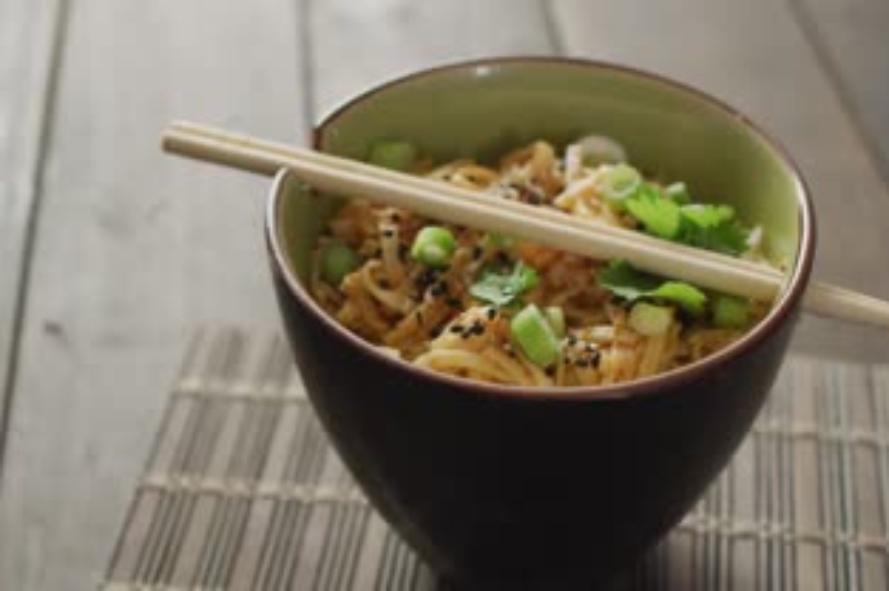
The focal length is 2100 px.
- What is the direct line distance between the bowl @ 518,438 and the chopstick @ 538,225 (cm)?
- 6.5 cm
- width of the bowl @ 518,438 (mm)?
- 139 mm
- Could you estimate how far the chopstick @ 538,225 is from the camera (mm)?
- 549 mm
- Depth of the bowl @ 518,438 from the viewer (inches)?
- 20.3 in
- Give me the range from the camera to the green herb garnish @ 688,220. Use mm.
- 562 mm
